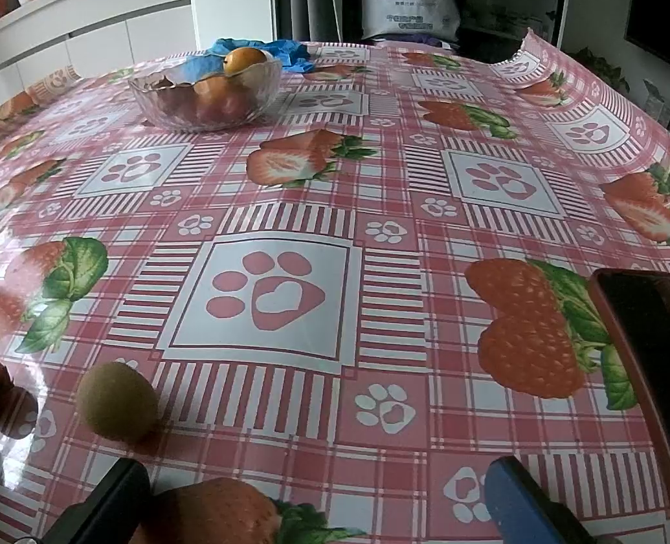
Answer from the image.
Distance (the worktop at column 390, row 231, the surface at column 164, row 293): 0.111 meters.
lens-to-surface at column 75, row 499 distance: 0.094 meters.
measured depth of the surface at column 303, row 88: 0.390 meters.
true distance the surface at column 303, row 88 to the surface at column 268, row 404: 0.359 meters.
nearer of the surface at column 384, row 497 and the surface at column 578, row 231: The surface at column 384, row 497.
the surface at column 268, row 404 vs the worktop at column 390, row 231 farther: The worktop at column 390, row 231.
the surface at column 164, row 293 distance from viewpoint: 0.164 meters.
